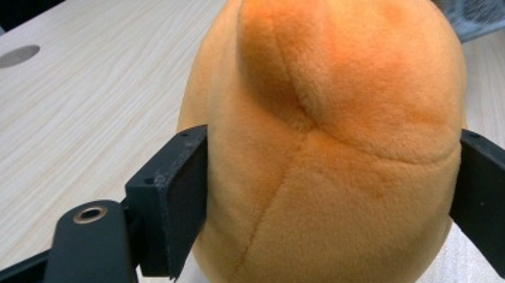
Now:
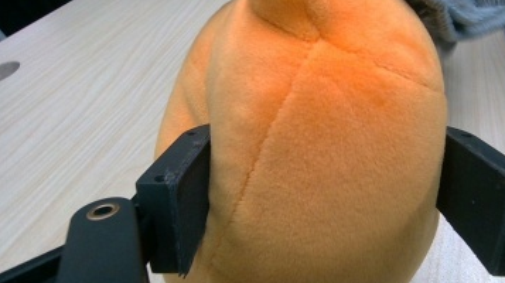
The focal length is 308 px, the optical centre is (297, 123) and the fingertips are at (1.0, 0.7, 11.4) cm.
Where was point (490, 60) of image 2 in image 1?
[491, 57]
